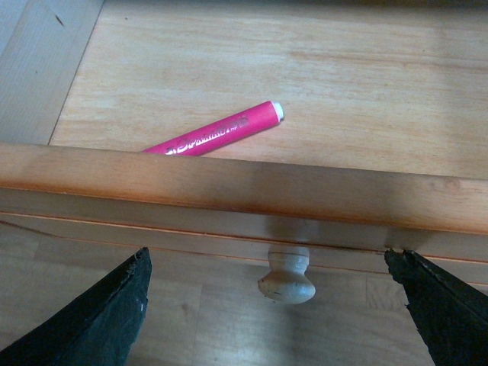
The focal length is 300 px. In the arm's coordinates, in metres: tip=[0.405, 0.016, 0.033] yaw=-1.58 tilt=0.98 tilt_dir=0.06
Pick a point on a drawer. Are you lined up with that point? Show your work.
Drawer: at (229, 187)
Where the gripper would land if lowered straight down: (268, 254)
Gap right in the picture: about -0.009 m
Gap up in the picture: about 0.010 m
Picture right, in the arm's axes = (cos(yaw), sin(yaw)) = (cos(-1.58), sin(-1.58)) = (-0.009, -1.000)
Picture up, in the arm's axes = (-sin(yaw), cos(yaw)) = (1.000, -0.009)
Move = gap right * picture right + gap up * picture up = -0.009 * (-0.009, -1.000) + 0.010 * (1.000, -0.009) = (0.010, 0.009) m
Target = tip + move = (0.405, 0.016) + (0.010, 0.009) = (0.415, 0.025) m
Length of the move = sqrt(0.010^2 + 0.009^2) = 0.013 m
Lined up (within 0.02 m)? 0.013 < 0.02, so yes
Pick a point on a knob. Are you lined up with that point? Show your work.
Knob: at (286, 279)
Where the gripper would land if lowered straight down: (268, 254)
Gap right in the picture: about 0.006 m
Gap up in the picture: about -0.004 m
Picture right, in the arm's axes = (cos(yaw), sin(yaw)) = (cos(-1.58), sin(-1.58)) = (-0.009, -1.000)
Picture up, in the arm's axes = (-sin(yaw), cos(yaw)) = (1.000, -0.009)
Move = gap right * picture right + gap up * picture up = 0.006 * (-0.009, -1.000) + (-0.004) * (1.000, -0.009) = (-0.004, -0.006) m
Target = tip + move = (0.405, 0.016) + (-0.004, -0.006) = (0.401, 0.010) m
Length of the move = sqrt((-0.004)^2 + (-0.006)^2) = 0.007 m
Lined up (within 0.02 m)? 0.007 < 0.02, so yes
